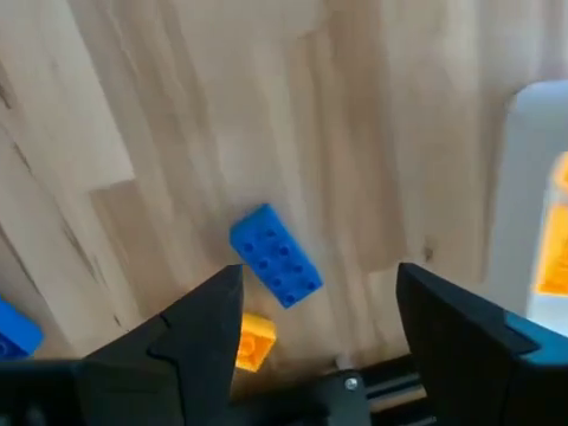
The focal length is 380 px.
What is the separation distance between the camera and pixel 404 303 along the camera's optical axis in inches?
3.90

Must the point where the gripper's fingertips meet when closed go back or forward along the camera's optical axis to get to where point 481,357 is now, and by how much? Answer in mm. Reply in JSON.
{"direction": "back", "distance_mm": 42}

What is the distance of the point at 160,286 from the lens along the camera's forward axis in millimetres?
266

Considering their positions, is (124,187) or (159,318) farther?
(124,187)

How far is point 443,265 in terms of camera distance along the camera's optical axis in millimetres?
294

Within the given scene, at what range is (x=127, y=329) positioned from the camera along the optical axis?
0.274 metres

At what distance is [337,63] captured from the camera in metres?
0.230

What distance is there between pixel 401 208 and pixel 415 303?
0.618 feet

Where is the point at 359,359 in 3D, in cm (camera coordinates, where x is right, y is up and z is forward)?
(6.2, -12.0, 31.5)

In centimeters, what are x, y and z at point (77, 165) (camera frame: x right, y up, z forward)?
(-12.4, 2.9, 22.9)

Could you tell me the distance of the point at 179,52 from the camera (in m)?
0.216

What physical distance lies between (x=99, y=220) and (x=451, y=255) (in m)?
0.251

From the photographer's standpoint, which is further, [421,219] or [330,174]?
[421,219]

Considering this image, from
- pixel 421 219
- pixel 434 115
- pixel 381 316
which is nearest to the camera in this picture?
pixel 434 115

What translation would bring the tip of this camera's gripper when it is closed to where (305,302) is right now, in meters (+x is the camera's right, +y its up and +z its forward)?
(0.005, -0.048, 0.179)

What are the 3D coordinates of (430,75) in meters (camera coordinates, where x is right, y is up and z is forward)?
(0.092, 0.087, 0.240)

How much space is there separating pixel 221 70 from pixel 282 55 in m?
0.036

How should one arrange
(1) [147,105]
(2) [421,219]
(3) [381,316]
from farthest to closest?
(3) [381,316]
(2) [421,219]
(1) [147,105]

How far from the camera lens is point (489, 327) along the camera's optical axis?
6.8 centimetres

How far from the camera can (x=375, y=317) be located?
30.2 centimetres

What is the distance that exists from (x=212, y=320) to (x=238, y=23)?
189 millimetres

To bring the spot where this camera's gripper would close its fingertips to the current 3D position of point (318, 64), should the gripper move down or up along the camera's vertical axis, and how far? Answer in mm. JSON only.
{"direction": "up", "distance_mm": 107}

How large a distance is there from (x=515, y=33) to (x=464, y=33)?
3.5 centimetres

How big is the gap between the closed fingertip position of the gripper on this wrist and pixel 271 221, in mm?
136

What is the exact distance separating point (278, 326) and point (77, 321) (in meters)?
0.142

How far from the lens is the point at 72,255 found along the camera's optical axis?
249 millimetres

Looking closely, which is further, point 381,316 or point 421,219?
point 381,316
